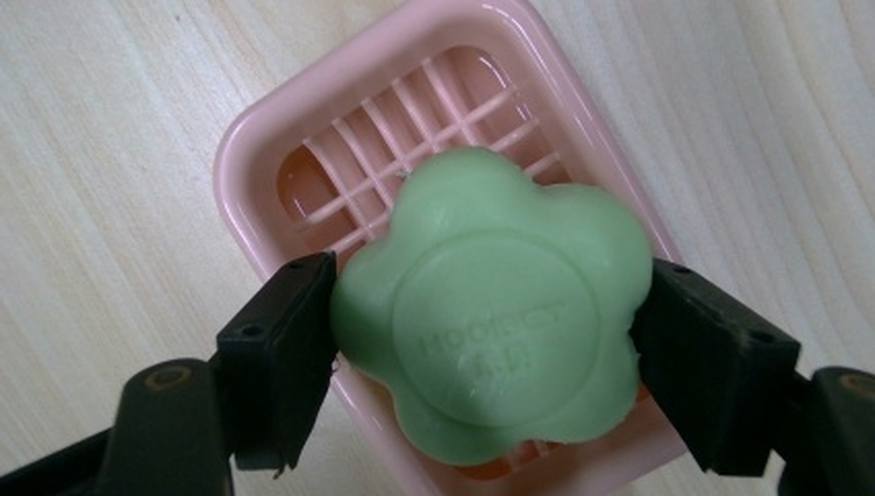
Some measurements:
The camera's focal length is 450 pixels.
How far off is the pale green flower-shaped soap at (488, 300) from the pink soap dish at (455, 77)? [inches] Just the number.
2.7
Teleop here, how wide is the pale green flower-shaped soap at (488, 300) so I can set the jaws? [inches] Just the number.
2.0
